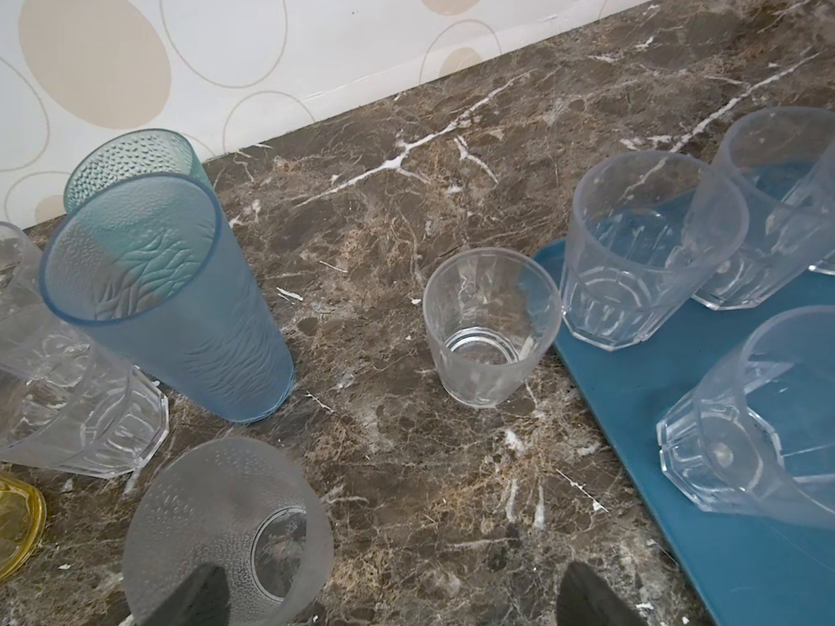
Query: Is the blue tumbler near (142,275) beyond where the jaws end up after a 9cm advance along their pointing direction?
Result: yep
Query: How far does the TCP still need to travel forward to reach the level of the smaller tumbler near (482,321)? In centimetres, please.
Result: 21.5cm
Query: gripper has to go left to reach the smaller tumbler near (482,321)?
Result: nope
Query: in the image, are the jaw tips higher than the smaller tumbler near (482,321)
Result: nope
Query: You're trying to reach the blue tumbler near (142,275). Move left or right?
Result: left
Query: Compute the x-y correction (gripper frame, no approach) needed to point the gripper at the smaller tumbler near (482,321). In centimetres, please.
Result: right by 6.8cm, down by 3.0cm
